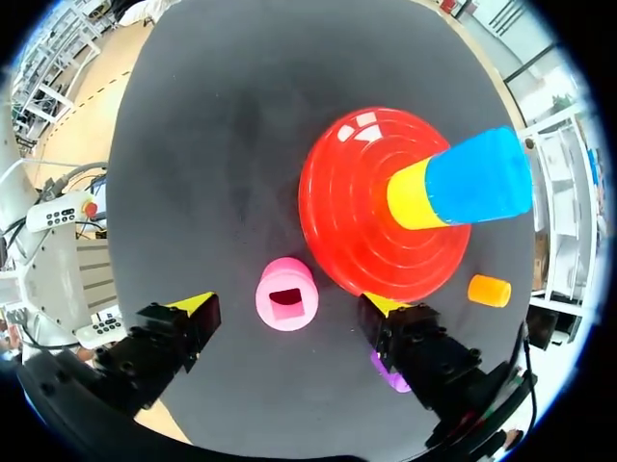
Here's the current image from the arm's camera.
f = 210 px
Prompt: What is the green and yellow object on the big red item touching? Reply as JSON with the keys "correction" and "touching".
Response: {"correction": "The object is blue and yellow, not green and yellow.", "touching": "the big red item"}

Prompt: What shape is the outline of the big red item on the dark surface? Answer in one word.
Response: Circle

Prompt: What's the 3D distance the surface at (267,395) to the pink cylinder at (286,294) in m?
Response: 0.144 m

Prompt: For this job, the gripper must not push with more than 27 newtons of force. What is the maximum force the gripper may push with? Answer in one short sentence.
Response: The gripper may push with at most 27 newtons.

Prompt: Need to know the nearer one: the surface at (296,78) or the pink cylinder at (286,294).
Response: the pink cylinder at (286,294)

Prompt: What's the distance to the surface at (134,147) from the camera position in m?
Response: 0.153 m

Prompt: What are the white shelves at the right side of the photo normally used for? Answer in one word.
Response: Storage

